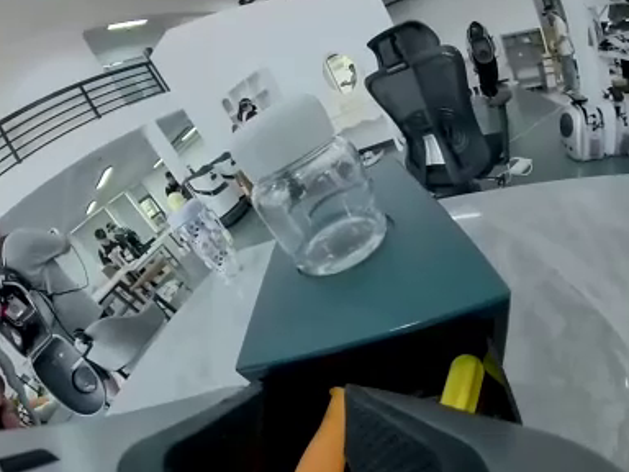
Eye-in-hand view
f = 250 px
Question: How wide do my fingers need to spread to hold the jar @ (315,199)? Round it.
Answer: Probably around 0.07m.

Question: Depth estimate for the jar @ (315,199), please. Round it.
Answer: Roughly 0.14m from the viewpoint.

